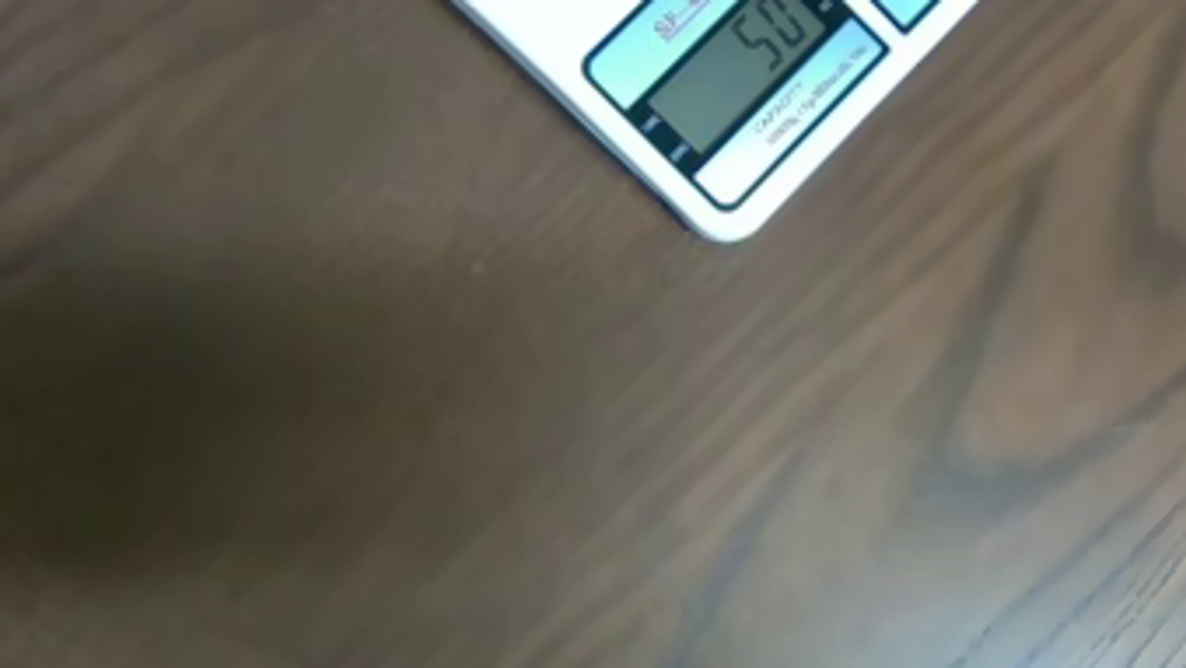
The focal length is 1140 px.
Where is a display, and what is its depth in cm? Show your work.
Location: (753, 50)
Edge pixels: (673, 126), (802, 2)
Apparent size = sqrt((802 - 673)^2 + (126 - 2)^2) = 179 px
Physical size: about 5.0 cm
Distance from the camera = focal length * physical size / apparent size = 1140 * 5.0 / 179 = 31.8 cm
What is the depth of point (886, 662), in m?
0.311
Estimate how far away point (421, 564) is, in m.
0.298
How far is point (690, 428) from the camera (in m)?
0.311
